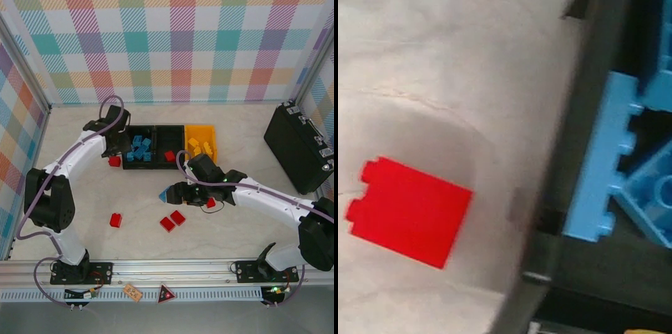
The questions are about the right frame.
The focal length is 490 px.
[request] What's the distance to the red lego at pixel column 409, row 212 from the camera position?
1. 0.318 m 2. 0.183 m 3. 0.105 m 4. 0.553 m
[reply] 2
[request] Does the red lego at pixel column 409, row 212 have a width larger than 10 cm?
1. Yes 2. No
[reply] 2
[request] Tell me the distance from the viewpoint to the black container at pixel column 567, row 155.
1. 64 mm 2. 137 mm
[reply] 2
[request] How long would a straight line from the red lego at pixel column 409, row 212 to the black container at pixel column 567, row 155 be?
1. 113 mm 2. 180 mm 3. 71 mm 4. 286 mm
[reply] 3
